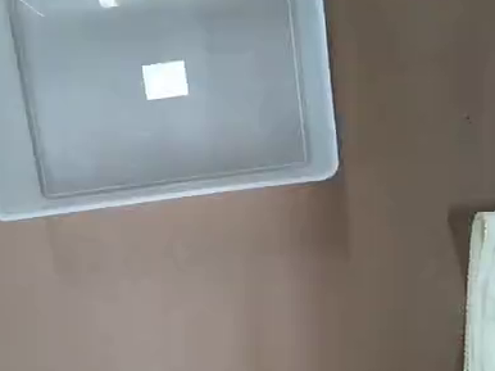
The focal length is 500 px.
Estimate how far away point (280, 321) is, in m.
0.568
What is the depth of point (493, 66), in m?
0.528
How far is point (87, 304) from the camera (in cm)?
56.4
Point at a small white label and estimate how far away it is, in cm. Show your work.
Pixel: (166, 80)
Edges: (143, 83), (186, 77)
Size in the image = sqrt((186 - 143)**2 + (83 - 77)**2) = 43 px
Physical size ~ 4.7 cm
Distance from the camera = focal length * physical size / size in the image = 500 * 4.7 / 43 = 54.7 cm
